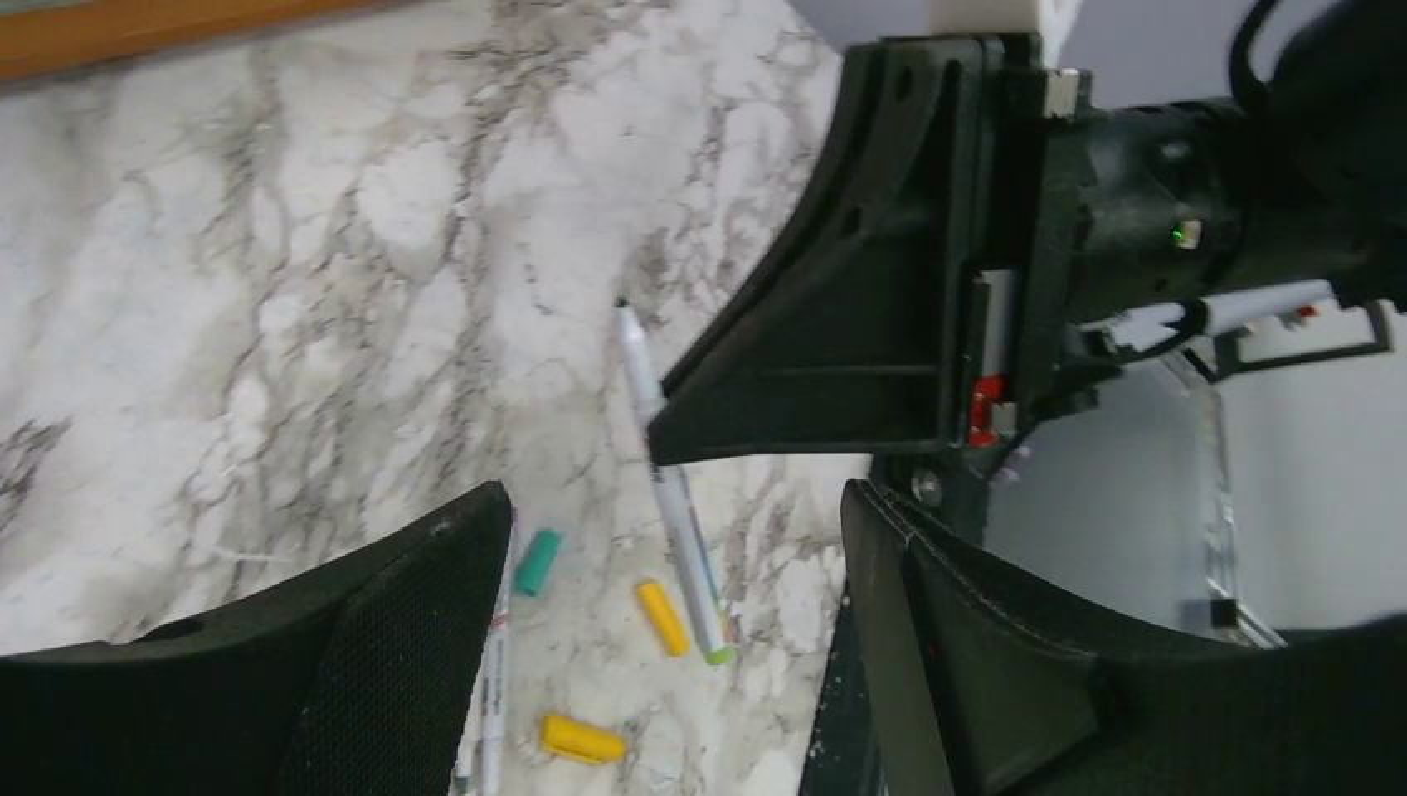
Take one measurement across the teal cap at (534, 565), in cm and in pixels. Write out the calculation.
True size ~ 3.0 cm
Endpoints: (523, 590), (551, 530)
Size in the image = sqrt((551 - 523)**2 + (590 - 530)**2) = 66 px
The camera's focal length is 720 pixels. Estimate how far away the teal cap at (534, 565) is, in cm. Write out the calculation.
Depth = focal length * true size / size in the image = 720 * 3.0 / 66 = 32.7 cm
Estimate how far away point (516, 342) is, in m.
0.370
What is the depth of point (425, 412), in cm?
33.2
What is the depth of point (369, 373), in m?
0.322
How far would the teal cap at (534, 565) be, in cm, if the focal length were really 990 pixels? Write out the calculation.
Depth = focal length * true size / size in the image = 990 * 3.0 / 66 = 45.0 cm
